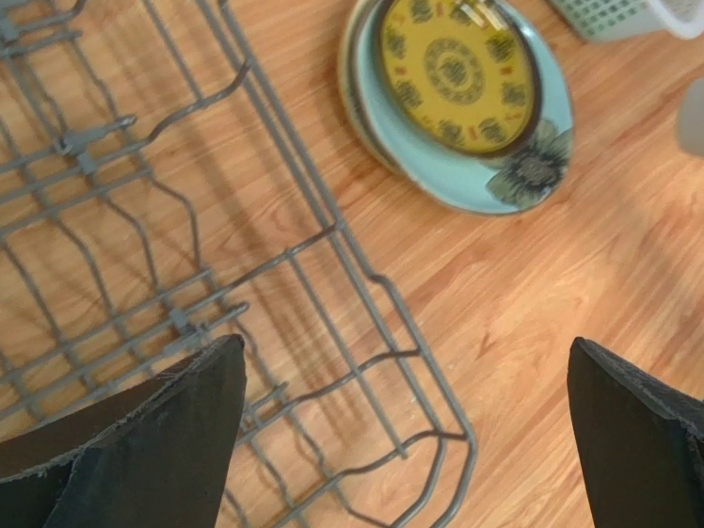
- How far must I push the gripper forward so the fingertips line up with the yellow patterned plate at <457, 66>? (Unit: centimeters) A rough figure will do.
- Roughly 35 cm ahead of the tips.
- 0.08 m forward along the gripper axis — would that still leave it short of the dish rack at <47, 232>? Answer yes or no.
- yes
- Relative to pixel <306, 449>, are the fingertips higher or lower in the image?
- The fingertips are higher in the image.
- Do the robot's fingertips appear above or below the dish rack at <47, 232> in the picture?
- The robot's fingertips appear below the dish rack at <47, 232> in the picture.
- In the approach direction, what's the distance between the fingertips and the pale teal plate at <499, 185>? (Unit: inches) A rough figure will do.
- 11 in.
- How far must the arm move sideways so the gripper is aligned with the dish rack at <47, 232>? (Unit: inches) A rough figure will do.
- 8 in left, roughly.
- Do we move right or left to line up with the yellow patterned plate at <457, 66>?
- Looks like right.
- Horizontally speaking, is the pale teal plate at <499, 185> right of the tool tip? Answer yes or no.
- yes
